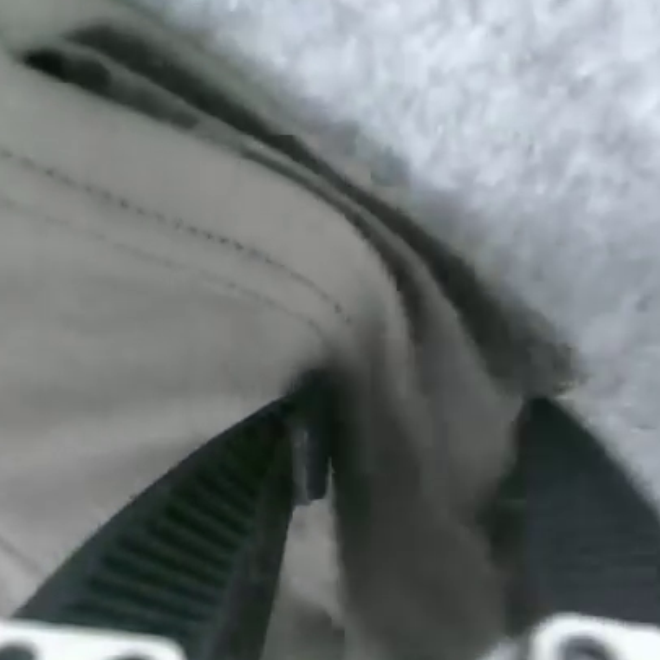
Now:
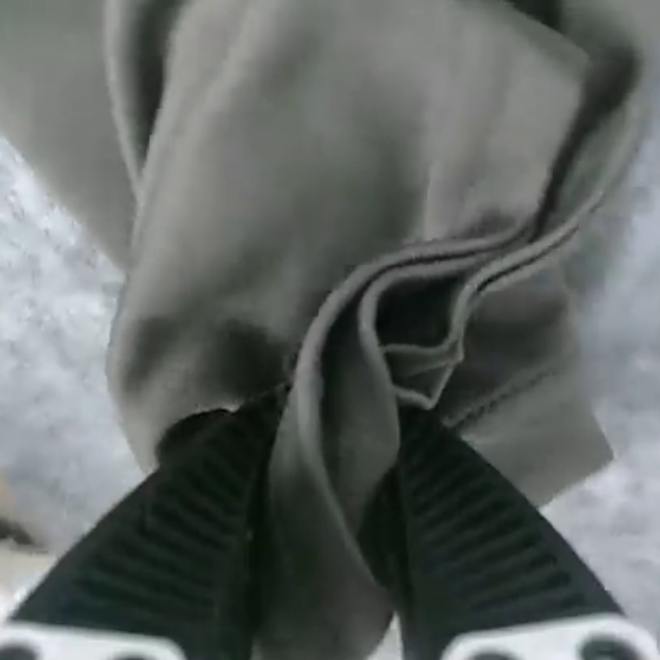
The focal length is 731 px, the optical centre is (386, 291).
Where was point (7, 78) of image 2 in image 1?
out of view
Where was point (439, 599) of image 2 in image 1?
on the gripper
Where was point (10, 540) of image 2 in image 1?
out of view
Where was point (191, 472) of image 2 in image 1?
on the gripper
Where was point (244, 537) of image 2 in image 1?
on the gripper
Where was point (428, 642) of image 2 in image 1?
on the gripper
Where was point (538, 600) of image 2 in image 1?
on the gripper
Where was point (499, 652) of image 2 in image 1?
on the gripper
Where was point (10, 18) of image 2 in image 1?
out of view
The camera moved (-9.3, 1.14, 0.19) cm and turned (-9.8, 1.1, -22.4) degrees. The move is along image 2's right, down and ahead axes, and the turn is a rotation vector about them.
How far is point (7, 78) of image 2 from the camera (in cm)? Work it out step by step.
Match in image 1: out of view, so can't triangulate
Depth ~ 14.0 cm
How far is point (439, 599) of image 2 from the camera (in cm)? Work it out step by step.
Match in image 1: it moves with the camera, so can't triangulate
Depth ~ 8.5 cm
